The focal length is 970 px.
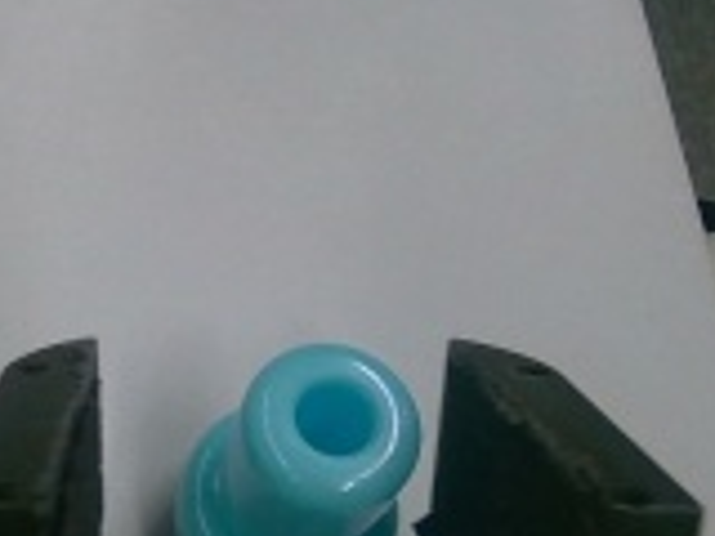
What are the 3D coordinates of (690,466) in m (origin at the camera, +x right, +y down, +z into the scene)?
(0.047, 0.029, 0.147)

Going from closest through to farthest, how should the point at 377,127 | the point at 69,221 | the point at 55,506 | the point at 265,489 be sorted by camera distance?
the point at 55,506 → the point at 265,489 → the point at 69,221 → the point at 377,127

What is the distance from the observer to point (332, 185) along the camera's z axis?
159 millimetres

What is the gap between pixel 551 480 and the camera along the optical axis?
0.253 ft

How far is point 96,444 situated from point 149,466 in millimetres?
37

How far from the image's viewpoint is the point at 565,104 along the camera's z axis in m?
0.180

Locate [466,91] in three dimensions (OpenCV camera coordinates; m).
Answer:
(0.018, -0.030, 0.177)

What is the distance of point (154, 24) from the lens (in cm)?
16.9

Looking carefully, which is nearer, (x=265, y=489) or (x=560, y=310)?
(x=265, y=489)

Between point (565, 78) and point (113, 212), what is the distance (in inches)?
3.36

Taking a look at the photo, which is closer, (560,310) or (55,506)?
(55,506)

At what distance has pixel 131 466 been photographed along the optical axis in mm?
125

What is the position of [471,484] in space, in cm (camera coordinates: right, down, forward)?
(1.0, 2.0, 9.0)

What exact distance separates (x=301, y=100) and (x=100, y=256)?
0.151 feet

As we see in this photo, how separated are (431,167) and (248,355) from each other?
0.048 m

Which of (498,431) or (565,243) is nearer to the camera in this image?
(498,431)

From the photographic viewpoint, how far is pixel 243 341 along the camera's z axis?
0.458 ft

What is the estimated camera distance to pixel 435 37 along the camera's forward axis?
0.597ft

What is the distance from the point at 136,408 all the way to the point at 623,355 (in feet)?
0.243

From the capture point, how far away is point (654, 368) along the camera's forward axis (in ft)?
0.507

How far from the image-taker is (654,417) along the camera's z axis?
0.492ft

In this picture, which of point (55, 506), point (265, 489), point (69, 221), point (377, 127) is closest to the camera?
point (55, 506)

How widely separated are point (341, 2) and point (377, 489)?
0.113 m
